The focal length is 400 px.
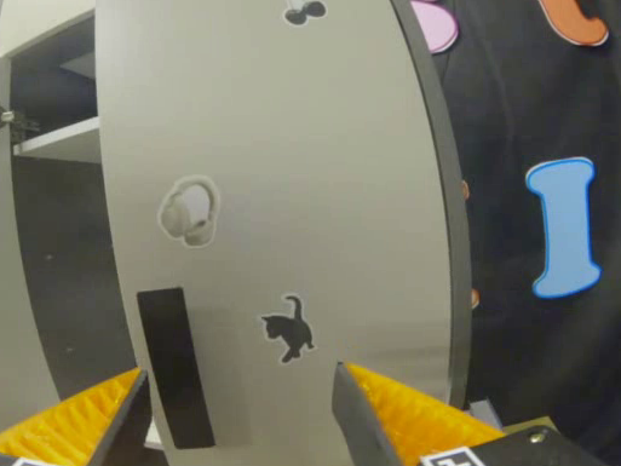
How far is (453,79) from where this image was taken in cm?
71.3

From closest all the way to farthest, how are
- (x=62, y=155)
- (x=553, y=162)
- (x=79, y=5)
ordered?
(x=79, y=5), (x=62, y=155), (x=553, y=162)

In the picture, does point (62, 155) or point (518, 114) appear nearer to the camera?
point (62, 155)

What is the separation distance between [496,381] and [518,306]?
19.8 centimetres

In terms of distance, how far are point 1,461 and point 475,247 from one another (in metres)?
0.79

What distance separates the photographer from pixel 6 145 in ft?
1.24

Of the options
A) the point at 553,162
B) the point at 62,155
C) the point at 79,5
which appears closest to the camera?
the point at 79,5

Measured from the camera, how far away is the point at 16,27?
35.3cm

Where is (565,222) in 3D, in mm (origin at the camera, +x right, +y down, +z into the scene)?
(519, -15, 660)

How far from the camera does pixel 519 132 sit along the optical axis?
2.221 feet

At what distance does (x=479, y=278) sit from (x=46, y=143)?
795 millimetres

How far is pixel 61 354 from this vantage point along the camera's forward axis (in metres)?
0.45

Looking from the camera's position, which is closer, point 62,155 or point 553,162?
point 62,155

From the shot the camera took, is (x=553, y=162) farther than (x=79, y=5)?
Yes

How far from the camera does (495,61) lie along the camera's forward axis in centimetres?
67.6

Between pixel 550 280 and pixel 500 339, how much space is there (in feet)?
0.56

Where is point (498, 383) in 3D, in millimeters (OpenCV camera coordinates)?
(432, 373, 735)

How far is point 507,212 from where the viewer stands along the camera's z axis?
0.70 metres

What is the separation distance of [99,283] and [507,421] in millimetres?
940

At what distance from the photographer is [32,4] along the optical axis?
0.35 m

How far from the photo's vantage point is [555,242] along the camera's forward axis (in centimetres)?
67.3

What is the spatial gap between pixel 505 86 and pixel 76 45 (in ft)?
2.55

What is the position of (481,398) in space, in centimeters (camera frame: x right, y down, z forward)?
(40.4, 42.0, 75.0)
